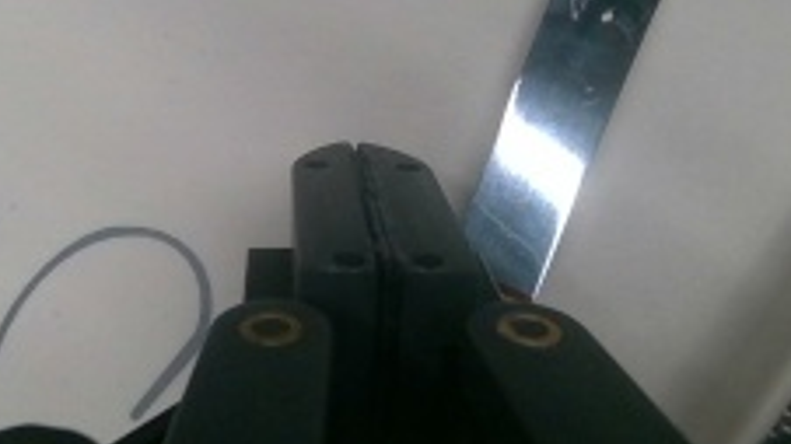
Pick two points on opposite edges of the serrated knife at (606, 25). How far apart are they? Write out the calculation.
Real size ≈ 1.4 cm
Edge pixels: (551, 3), (641, 40)
Size in the image = sqrt((641 - 551)^2 + (40 - 3)^2) = 97 px
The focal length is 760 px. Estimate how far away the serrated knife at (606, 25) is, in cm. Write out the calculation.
Distance from the camera = focal length * real size / size in the image = 760 * 1.4 / 97 = 11.0 cm
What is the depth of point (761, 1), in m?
0.11
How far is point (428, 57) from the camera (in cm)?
11.4
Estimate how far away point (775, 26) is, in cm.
11.2
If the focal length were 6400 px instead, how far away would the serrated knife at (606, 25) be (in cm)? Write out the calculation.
Distance from the camera = focal length * real size / size in the image = 6400 * 1.4 / 97 = 92.4 cm
